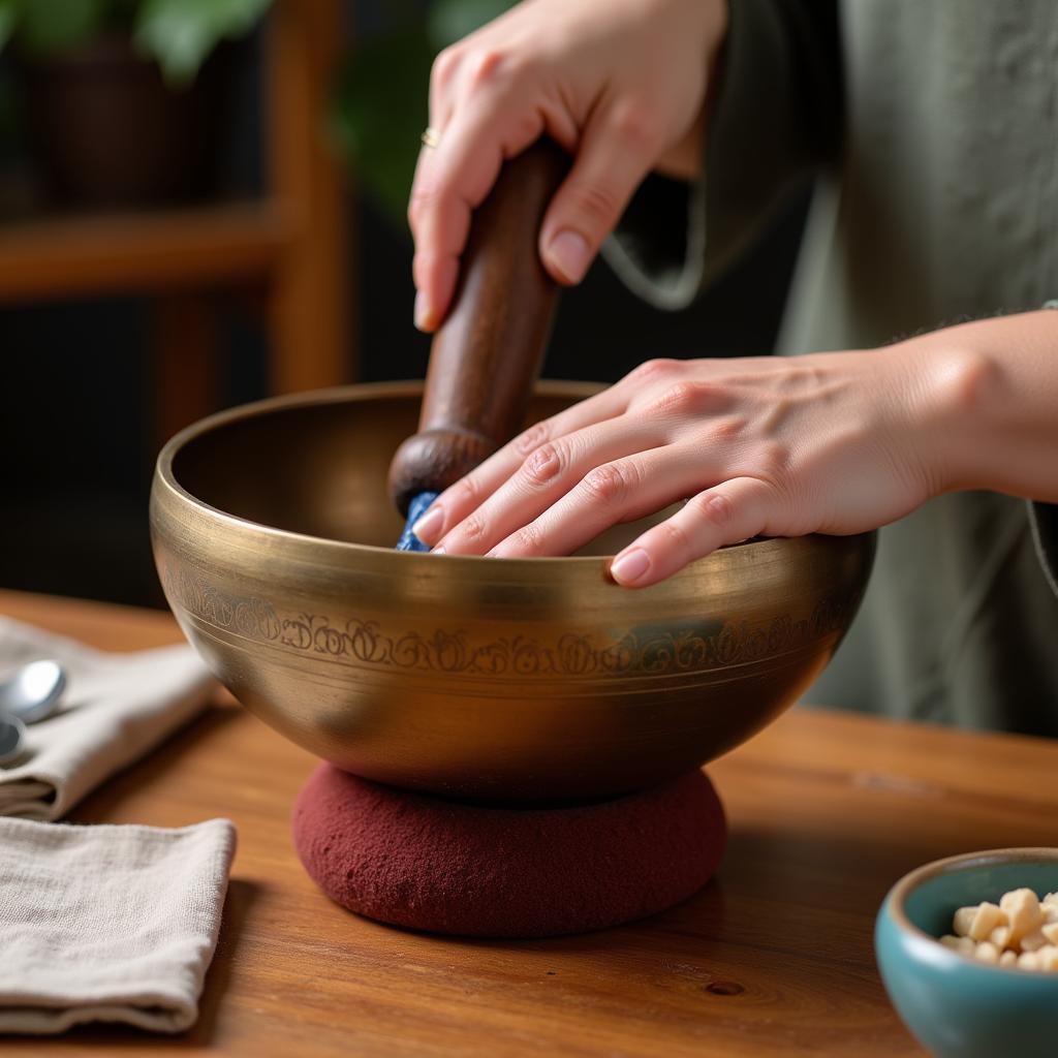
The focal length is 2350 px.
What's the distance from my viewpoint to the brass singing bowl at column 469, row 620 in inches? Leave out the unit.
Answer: 25.3
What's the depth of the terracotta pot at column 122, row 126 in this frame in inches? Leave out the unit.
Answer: 66.2
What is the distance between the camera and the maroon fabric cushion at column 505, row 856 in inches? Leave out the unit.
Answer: 27.5
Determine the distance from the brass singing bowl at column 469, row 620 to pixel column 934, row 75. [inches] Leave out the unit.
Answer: 16.4
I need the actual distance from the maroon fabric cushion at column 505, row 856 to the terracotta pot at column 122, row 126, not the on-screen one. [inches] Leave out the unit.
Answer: 43.0
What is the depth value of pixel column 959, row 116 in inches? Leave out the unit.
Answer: 37.2
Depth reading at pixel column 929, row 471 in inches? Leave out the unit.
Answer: 28.6
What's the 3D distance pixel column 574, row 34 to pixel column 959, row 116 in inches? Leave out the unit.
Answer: 7.1
